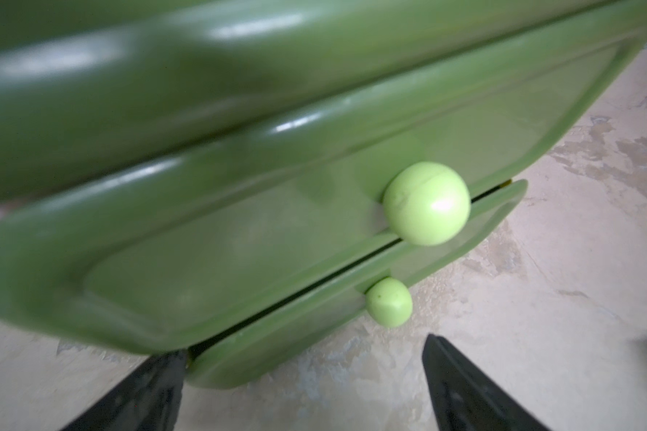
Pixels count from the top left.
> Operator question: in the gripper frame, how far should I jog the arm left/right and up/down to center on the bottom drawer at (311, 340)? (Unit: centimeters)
right 0.1 / down 4.0
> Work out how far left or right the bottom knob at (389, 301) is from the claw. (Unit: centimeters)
right 4.0
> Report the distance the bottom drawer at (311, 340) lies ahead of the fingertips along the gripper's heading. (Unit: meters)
0.034
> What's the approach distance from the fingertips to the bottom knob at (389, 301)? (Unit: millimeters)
27
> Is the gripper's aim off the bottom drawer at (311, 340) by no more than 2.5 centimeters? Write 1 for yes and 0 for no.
0
